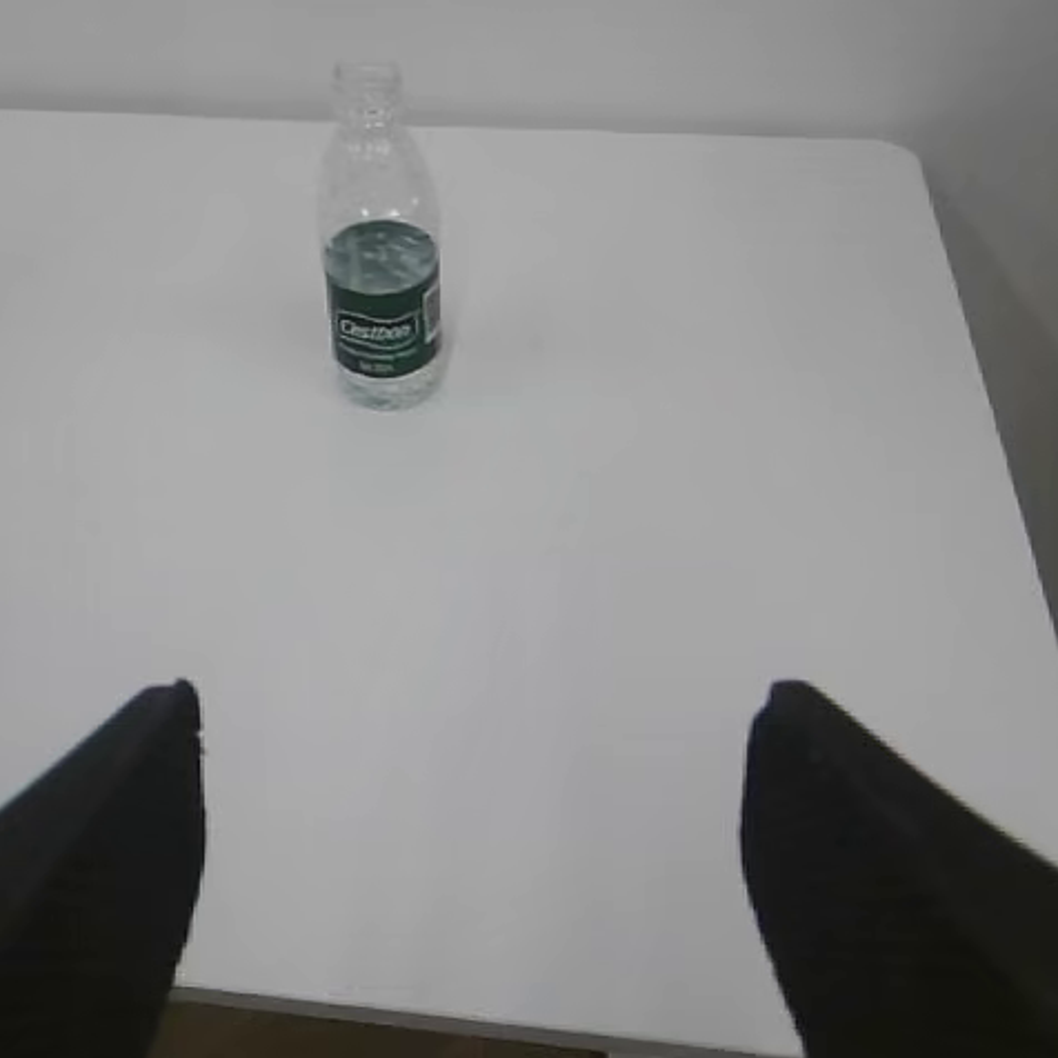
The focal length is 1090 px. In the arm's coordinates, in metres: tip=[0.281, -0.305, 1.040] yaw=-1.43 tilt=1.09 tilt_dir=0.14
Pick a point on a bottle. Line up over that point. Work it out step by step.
Bottle: at (378, 223)
Going straight down, the gripper lands: below the image
Error right in the image ≈ -0.033 m
Error up in the image ≈ 0.352 m
Image right, in the arm's axes = (cos(yaw), sin(yaw)) = (cos(-1.43), sin(-1.43)) = (0.140, -0.990)
Image up, in the arm's axes = (-sin(yaw), cos(yaw)) = (0.990, 0.140)
Move = error right × image right + error up × image up = -0.033 × (0.140, -0.990) + 0.352 × (0.990, 0.140) = (0.344, 0.082) m
Target = tip + move = (0.281, -0.305) + (0.344, 0.082) = (0.625, -0.223) m
Distance to move = √(0.344² + 0.082²) = 0.354 m
Already lined up (within 0.02 m)? 0.354 ≥ 0.02, so no
